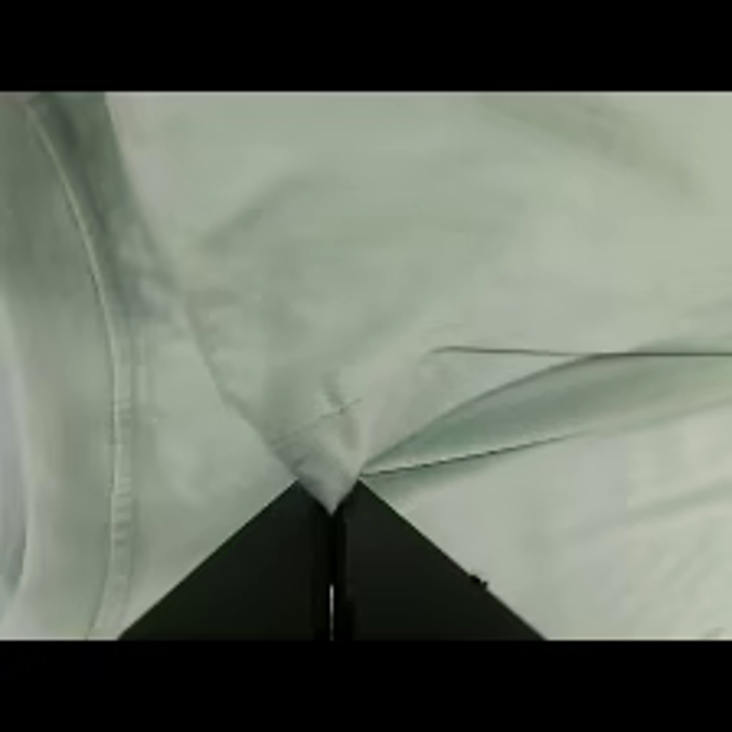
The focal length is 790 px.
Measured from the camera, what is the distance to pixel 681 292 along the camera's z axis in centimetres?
27.3

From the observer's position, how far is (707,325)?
28.6 cm

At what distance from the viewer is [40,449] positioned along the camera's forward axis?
0.208 meters

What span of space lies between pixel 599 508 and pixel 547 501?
0.028 m

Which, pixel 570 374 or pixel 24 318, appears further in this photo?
pixel 570 374

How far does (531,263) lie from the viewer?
24.4cm

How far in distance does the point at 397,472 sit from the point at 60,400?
0.355 feet

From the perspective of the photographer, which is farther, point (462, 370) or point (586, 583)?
point (586, 583)

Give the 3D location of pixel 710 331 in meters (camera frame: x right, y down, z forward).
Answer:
(0.136, -0.017, 0.289)

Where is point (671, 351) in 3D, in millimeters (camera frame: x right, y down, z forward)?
(120, -10, 285)

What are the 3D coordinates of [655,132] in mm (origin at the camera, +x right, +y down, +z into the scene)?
(96, -75, 239)

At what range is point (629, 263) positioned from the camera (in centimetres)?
25.8

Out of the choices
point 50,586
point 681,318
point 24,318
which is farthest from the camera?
point 681,318

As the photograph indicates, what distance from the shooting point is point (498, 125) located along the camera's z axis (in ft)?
0.712

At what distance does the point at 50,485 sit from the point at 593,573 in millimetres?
219

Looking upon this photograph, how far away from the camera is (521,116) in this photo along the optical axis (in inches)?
8.62

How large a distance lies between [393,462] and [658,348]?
107 mm

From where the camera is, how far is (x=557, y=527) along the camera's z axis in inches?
11.87

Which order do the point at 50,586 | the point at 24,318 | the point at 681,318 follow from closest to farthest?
the point at 24,318, the point at 50,586, the point at 681,318

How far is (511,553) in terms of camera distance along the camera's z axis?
0.974 ft

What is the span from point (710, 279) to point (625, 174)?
0.062 m
